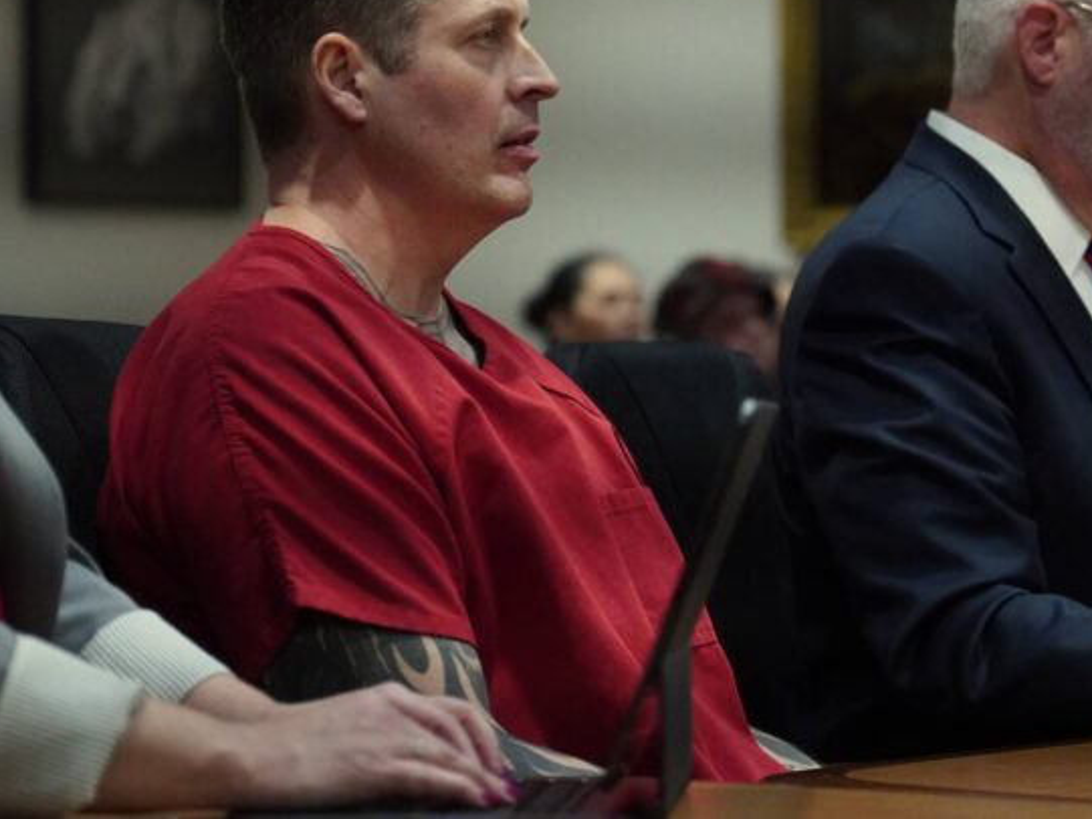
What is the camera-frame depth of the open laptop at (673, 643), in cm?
164.7
